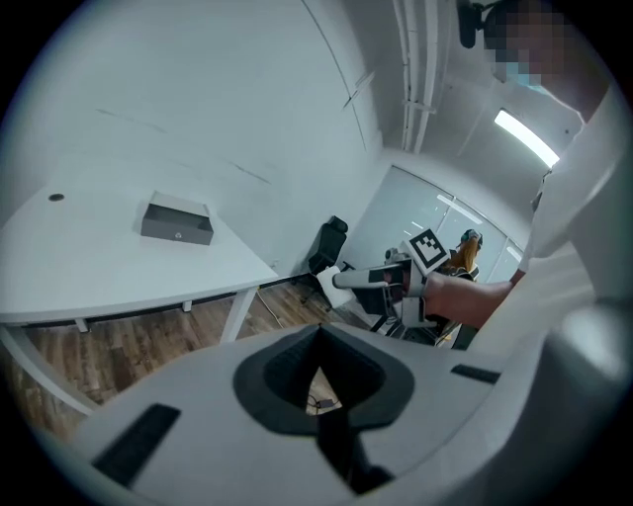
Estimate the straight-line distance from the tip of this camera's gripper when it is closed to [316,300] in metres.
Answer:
2.00

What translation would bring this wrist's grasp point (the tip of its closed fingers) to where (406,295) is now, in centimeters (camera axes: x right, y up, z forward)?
(12.7, -1.4, 9.4)

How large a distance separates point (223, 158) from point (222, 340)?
0.86 metres

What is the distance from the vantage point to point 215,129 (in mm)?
454

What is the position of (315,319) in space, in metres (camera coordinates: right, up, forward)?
(-0.032, -0.776, 1.623)

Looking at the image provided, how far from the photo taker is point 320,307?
191.7 cm

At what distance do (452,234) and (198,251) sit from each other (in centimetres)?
242.8

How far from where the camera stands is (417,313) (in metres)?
0.20

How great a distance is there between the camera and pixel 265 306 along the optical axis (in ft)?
4.51

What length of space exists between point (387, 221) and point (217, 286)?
82.22 inches

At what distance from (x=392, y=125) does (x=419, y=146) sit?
1.814ft

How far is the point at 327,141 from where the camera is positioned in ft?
3.37

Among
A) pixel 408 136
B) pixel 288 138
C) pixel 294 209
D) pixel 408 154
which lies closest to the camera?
pixel 288 138

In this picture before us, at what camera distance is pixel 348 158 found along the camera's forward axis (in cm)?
138.8

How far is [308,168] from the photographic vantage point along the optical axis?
1.06 m

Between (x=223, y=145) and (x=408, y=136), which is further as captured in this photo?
(x=408, y=136)

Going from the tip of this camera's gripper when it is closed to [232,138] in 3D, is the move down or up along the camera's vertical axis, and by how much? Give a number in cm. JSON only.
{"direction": "up", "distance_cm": 58.2}

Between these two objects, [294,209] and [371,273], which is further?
[294,209]

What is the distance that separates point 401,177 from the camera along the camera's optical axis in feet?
5.91

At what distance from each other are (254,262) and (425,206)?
2.14 metres

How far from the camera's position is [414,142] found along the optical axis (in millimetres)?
1532

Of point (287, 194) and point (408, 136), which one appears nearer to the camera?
point (287, 194)

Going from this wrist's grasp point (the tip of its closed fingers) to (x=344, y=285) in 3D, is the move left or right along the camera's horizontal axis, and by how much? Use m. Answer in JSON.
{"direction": "right", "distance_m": 0.034}

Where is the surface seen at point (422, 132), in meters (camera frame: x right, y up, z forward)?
(1.207, 1.375, 1.230)

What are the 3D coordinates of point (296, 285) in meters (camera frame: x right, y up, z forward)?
(-0.310, -0.476, 2.102)

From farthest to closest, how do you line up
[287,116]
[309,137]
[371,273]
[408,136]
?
[408,136] > [309,137] > [287,116] > [371,273]

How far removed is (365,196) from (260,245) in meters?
1.63
